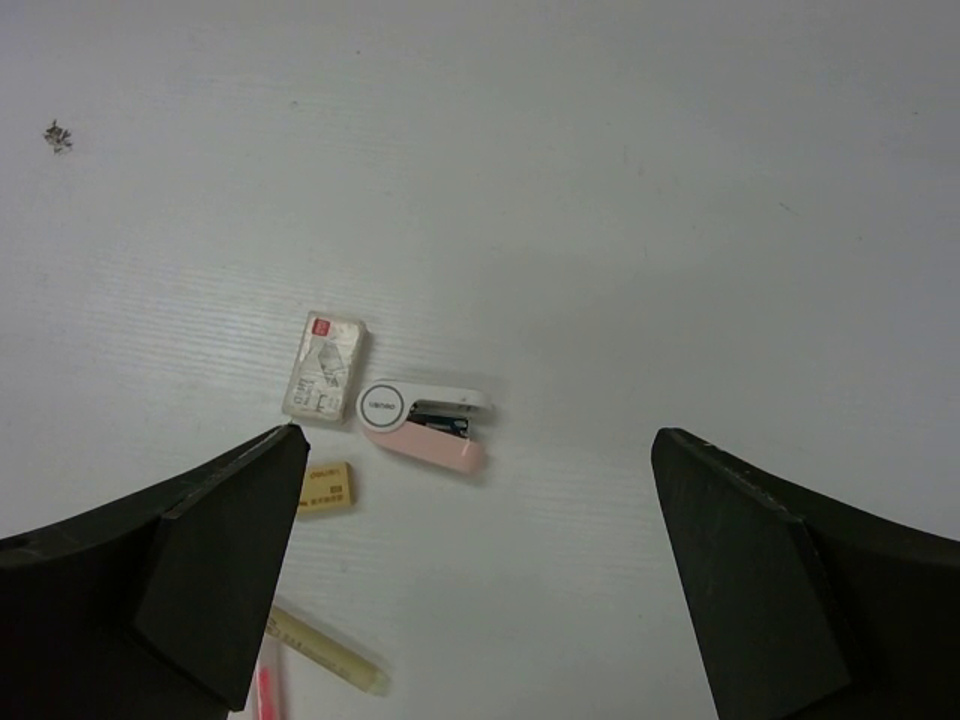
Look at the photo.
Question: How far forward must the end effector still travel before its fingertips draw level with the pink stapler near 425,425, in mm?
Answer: 82 mm in the pointing direction.

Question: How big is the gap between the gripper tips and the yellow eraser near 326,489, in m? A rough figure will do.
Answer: About 0.16 m from the yellow eraser near 326,489.

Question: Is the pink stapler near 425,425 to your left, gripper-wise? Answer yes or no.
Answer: Yes

